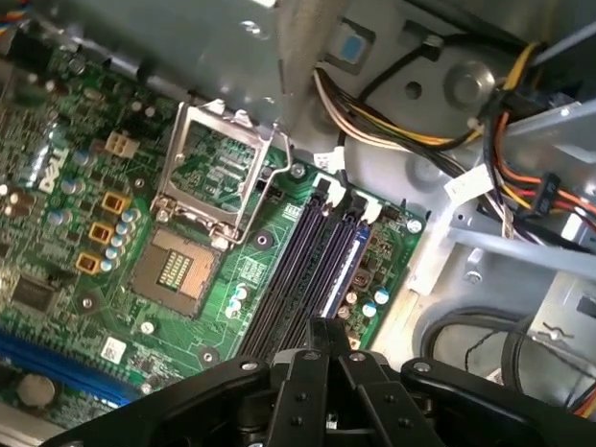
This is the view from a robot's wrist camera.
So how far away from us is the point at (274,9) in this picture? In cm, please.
6.8 cm.
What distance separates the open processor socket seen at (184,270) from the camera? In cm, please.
21.4 cm.
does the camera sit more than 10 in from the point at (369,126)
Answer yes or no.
No.
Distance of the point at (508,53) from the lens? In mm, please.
213 mm.
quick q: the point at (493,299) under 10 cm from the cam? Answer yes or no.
No.
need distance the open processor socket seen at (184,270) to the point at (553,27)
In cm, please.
22.3 cm.
